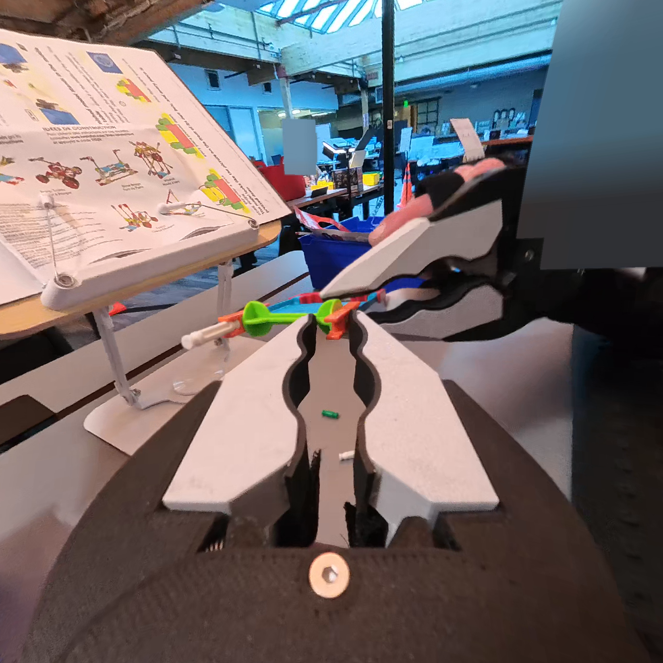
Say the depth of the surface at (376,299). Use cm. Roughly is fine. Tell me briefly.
The depth is 20 cm.
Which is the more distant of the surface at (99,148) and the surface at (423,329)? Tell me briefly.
That would be the surface at (99,148).
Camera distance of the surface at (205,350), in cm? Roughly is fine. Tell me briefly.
Estimated at 48 cm.
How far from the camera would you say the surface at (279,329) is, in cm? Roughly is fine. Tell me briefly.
Looks like 50 cm.
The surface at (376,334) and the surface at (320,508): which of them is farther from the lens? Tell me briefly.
the surface at (320,508)
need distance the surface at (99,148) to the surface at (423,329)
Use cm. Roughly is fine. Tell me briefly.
I'd say 35 cm.
